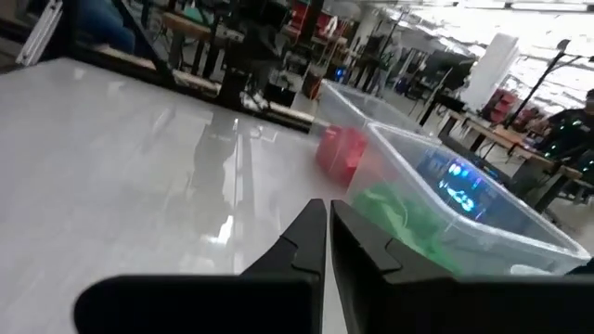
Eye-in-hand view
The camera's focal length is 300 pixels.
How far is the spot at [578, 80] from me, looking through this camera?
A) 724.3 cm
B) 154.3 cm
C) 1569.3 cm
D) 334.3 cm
D

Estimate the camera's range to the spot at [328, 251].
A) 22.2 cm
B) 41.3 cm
B

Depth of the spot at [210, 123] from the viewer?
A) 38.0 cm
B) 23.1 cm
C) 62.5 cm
C

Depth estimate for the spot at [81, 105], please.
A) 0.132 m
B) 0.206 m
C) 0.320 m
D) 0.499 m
D

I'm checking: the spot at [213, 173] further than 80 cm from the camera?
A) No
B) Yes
A

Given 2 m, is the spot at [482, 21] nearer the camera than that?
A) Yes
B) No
B

